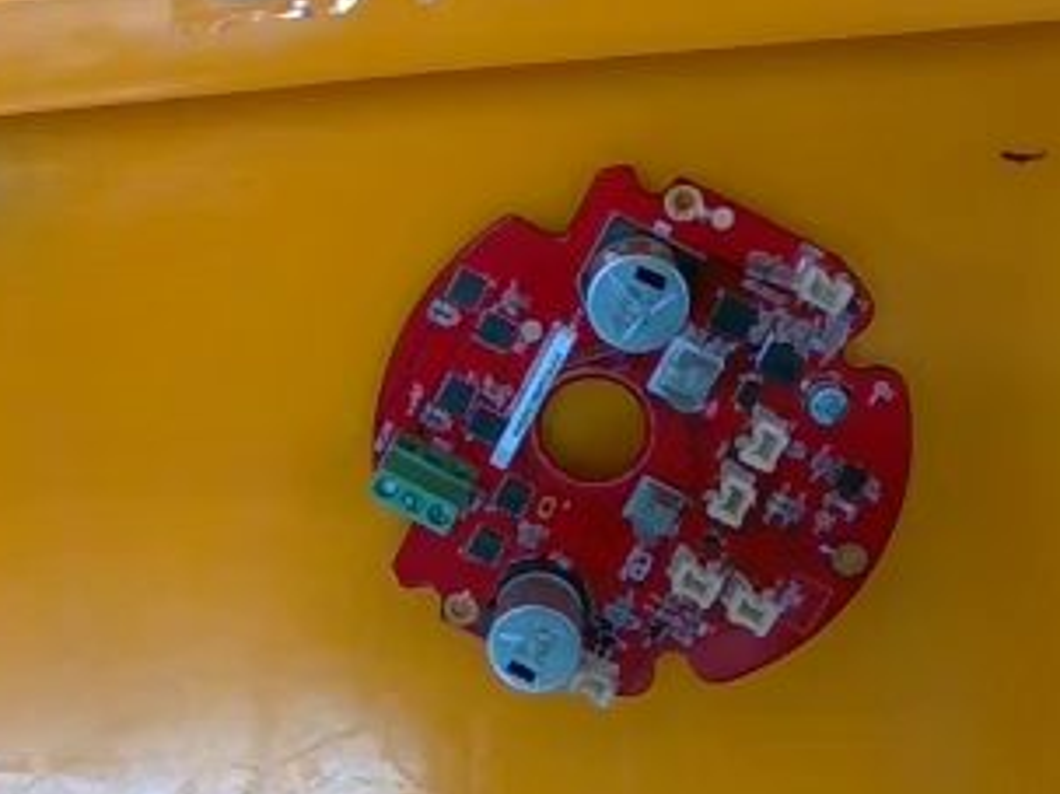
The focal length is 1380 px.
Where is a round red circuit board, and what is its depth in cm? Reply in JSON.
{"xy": [760, 484], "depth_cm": 23.5}
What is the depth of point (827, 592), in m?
0.24
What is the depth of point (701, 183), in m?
0.23
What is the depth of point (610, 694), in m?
0.24
